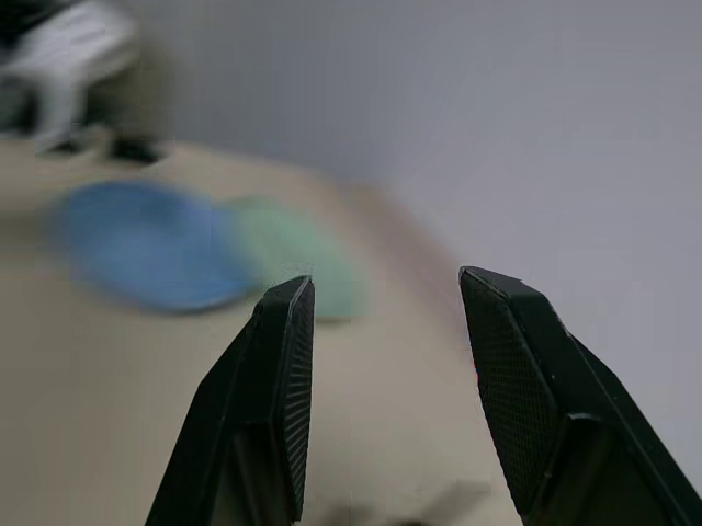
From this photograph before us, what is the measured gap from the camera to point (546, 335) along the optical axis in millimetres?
67

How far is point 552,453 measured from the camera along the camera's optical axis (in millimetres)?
61

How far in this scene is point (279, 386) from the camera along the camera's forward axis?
63mm

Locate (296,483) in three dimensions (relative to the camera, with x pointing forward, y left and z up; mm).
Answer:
(70, 8, -36)

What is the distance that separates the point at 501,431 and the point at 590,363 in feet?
0.069

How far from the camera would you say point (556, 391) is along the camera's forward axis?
0.060 meters

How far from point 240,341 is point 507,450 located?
1.93 inches

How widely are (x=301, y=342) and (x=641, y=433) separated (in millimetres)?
52

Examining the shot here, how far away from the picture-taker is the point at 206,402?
0.208ft

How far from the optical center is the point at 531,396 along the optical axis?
0.213ft

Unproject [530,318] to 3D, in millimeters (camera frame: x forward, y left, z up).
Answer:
(71, -30, -9)

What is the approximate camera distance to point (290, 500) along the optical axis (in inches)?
2.67

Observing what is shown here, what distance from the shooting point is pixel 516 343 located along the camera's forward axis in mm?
69

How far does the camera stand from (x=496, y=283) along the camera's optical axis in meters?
0.084

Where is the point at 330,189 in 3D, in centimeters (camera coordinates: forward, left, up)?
(79.6, 2.6, 13.6)
